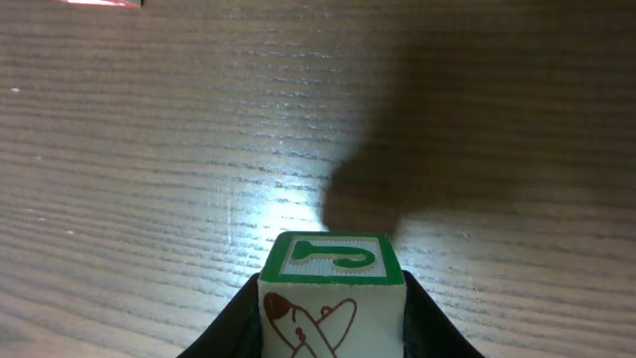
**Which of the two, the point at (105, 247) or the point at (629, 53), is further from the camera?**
The point at (105, 247)

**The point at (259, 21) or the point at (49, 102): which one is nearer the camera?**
The point at (259, 21)

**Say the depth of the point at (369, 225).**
About 4.7 inches

